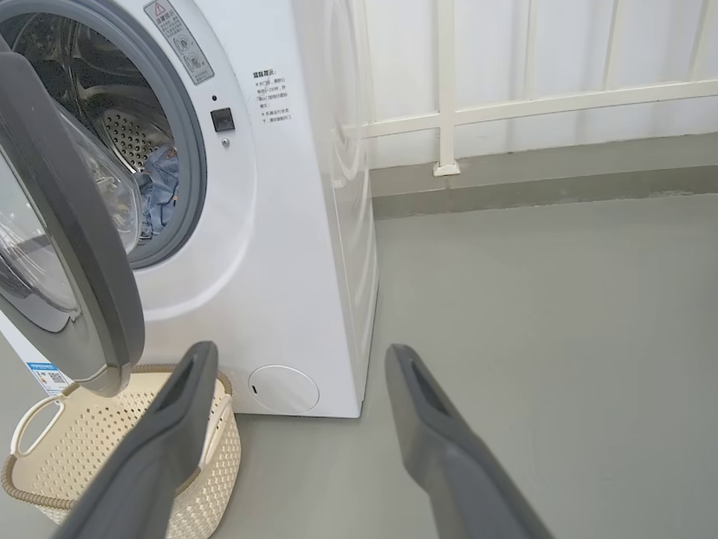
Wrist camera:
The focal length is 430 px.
Question: Estimate the distance from the camera to the surface at 564,309. [centimetres]
Answer: 82.7cm

Question: Please compute the straight-line distance between the surface at 464,256 and the surface at 564,309. [centimetres]
Answer: 26.7cm

Question: How much further from the camera does the surface at 595,424 appear to be than the surface at 295,9, in centimetres?
Answer: 24.4cm

